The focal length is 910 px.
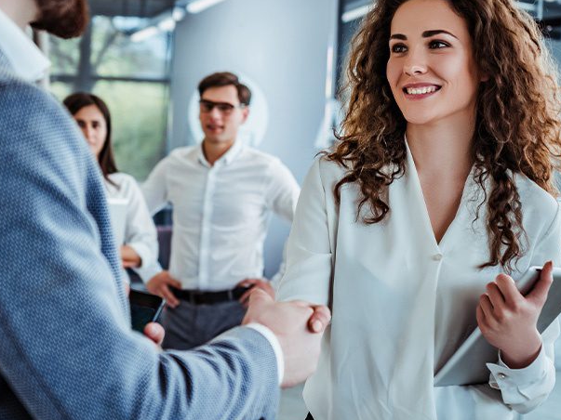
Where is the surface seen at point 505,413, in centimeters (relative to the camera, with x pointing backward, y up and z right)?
(-162, -36, 40)

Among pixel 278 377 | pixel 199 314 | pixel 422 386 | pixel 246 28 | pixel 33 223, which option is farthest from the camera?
pixel 246 28

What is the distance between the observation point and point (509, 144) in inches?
69.5

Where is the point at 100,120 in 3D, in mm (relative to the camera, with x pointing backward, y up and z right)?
(-4370, 434, -872)

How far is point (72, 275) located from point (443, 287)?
3.16 ft

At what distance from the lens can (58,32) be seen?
0.99m

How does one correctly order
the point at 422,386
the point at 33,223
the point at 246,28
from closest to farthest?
the point at 33,223, the point at 422,386, the point at 246,28

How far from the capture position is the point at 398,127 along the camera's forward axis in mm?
1880

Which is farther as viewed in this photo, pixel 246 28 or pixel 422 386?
pixel 246 28

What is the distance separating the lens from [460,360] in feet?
5.18

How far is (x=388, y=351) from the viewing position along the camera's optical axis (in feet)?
5.26

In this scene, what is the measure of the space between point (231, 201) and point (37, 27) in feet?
11.2

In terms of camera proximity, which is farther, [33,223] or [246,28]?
[246,28]

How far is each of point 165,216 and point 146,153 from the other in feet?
1.58

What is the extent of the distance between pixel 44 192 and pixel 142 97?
18.6 ft

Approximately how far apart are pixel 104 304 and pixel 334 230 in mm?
908

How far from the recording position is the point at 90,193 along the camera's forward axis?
87 centimetres

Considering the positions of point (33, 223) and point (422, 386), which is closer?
point (33, 223)

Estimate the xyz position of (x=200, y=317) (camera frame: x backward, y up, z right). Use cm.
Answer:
(-427, -50, -38)

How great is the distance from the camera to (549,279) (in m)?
1.49

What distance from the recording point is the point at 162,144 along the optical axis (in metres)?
6.42

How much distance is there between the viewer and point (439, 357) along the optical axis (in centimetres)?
164

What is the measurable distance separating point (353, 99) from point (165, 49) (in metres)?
4.64
